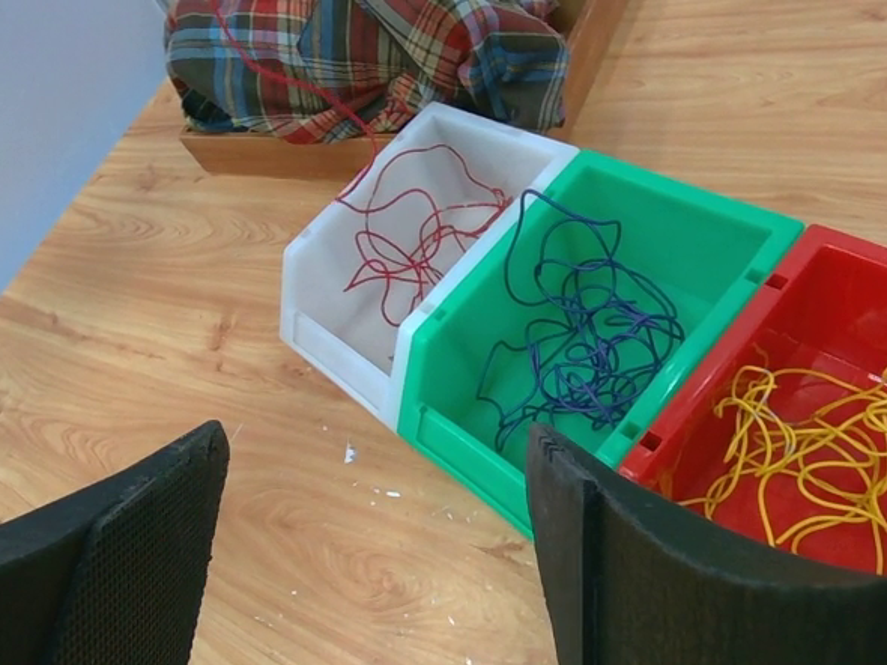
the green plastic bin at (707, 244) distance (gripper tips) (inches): 10
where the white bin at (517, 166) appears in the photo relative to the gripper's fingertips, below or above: above
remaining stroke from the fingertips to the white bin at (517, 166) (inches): 10
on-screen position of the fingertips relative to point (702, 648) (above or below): above
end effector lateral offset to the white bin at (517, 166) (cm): 7 to the right
